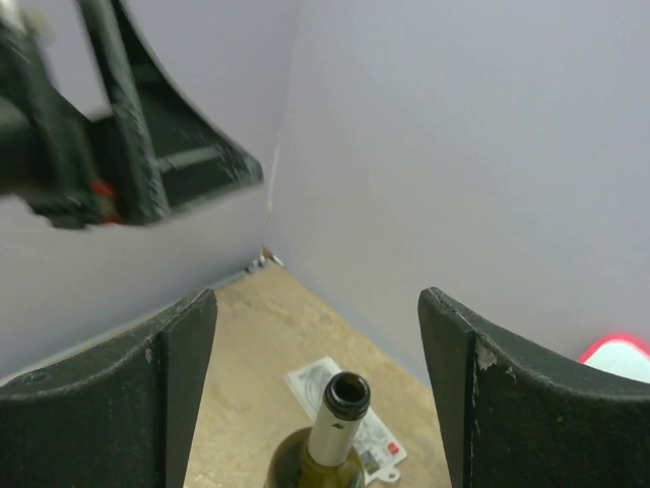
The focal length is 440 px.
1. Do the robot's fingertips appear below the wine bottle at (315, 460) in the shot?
no
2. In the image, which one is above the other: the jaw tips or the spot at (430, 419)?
the jaw tips
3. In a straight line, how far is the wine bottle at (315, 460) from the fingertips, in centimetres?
19.8 cm
